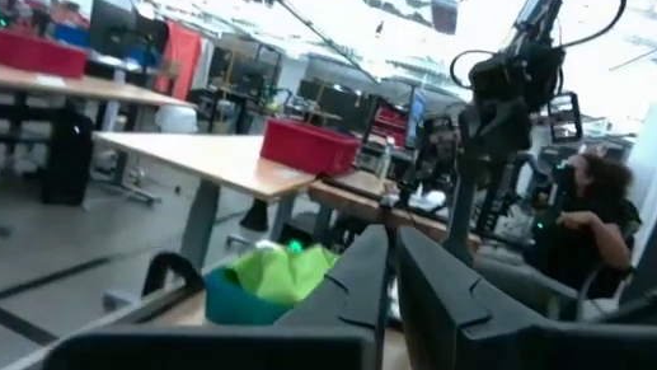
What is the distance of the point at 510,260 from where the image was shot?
202.2 centimetres

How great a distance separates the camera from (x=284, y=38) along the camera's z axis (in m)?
5.48

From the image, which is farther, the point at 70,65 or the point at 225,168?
the point at 70,65

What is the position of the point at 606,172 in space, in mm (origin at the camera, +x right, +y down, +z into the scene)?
(1325, -60, 1855)

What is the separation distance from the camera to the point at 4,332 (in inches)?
67.67

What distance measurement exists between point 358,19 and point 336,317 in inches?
225.45

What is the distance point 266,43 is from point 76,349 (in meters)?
5.83

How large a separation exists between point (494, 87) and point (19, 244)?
2.75 meters

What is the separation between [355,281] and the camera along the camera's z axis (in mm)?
73

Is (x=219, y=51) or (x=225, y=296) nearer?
(x=225, y=296)

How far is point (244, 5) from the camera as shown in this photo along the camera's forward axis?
542.0cm

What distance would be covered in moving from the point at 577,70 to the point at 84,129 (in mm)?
5089

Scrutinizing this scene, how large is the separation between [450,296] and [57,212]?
3.44 m

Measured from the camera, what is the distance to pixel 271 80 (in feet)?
18.15

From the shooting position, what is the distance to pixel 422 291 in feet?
0.25

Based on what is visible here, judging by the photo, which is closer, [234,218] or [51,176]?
[51,176]

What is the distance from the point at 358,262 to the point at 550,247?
7.175 ft

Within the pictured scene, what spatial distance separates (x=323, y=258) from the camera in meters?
0.64

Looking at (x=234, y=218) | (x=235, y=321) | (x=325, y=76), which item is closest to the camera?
(x=235, y=321)

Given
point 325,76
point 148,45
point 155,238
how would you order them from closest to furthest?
point 155,238 → point 148,45 → point 325,76

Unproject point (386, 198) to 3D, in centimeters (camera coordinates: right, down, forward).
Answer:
(26.8, 6.3, 186.2)

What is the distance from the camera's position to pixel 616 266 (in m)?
1.80

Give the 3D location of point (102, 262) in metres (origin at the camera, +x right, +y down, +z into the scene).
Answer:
(-1.297, 0.446, 2.461)
